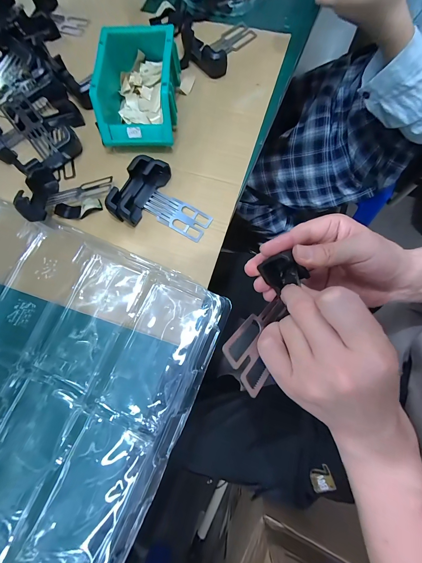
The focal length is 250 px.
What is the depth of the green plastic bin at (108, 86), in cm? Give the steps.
Edges: (135, 26), (135, 147)
Real size ≈ 18.1 cm
Size in pixels = 147 - 26 = 121 px
Depth = focal length · real size / size in pixels = 250 · 18.1 / 121 = 37.4 cm
